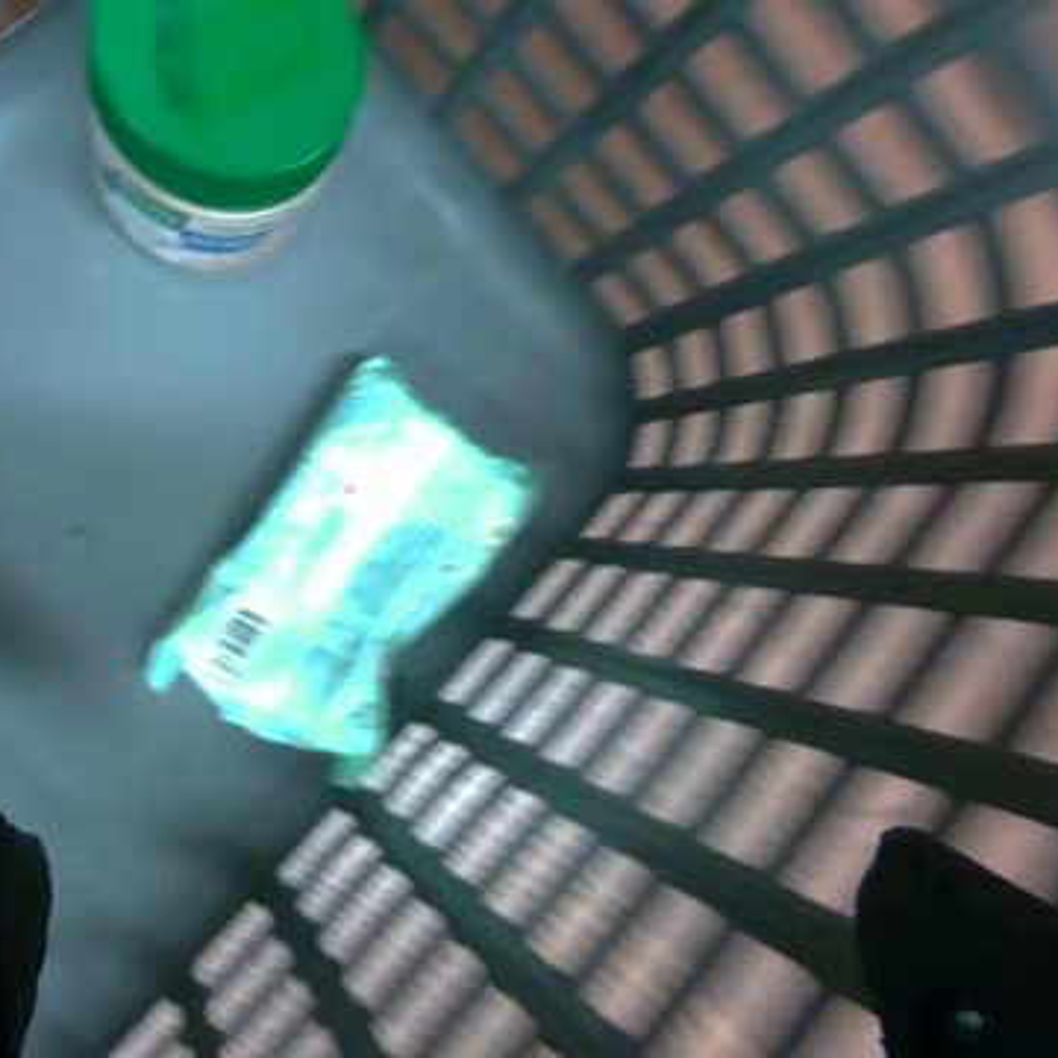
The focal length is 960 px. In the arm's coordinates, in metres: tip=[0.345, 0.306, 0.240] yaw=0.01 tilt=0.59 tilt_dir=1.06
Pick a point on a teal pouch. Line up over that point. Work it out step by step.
Teal pouch: at (389, 524)
Spot straight below the gripper: (223, 670)
Offset right in the image ≈ 0.047 m
Offset up in the image ≈ 0.045 m
Image right, in the arm's axes = (cos(yaw), sin(yaw)) = (cos(0.01), sin(0.01)) = (1.000, 0.010)
Image up, in the arm's axes = (-sin(yaw), cos(yaw)) = (-0.010, 1.000)
Move = offset right × image right + offset up × image up = 0.047 × (1.000, 0.010) + 0.045 × (-0.010, 1.000) = (0.047, 0.045) m
Target = tip + move = (0.345, 0.306) + (0.047, 0.045) = (0.392, 0.351) m
Distance to move = √(0.047² + 0.045²) = 0.065 m
Lined up to begin with (within 0.02 m)? 0.065 ≥ 0.02, so no
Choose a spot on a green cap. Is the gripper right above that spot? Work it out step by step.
Green cap: at (224, 74)
Spot straight below the gripper: (223, 670)
Offset right in the image ≈ -0.011 m
Offset up in the image ≈ 0.147 m
Image right, in the arm's axes = (cos(yaw), sin(yaw)) = (cos(0.01), sin(0.01)) = (1.000, 0.010)
Image up, in the arm's axes = (-sin(yaw), cos(yaw)) = (-0.010, 1.000)
Move = offset right × image right + offset up × image up = -0.011 × (1.000, 0.010) + 0.147 × (-0.010, 1.000) = (-0.012, 0.147) m
Target = tip + move = (0.345, 0.306) + (-0.012, 0.147) = (0.333, 0.453) m
Distance to move = √((-0.012)² + 0.147²) = 0.147 m
Lined up (within 0.02 m)? 0.147 ≥ 0.02, so no
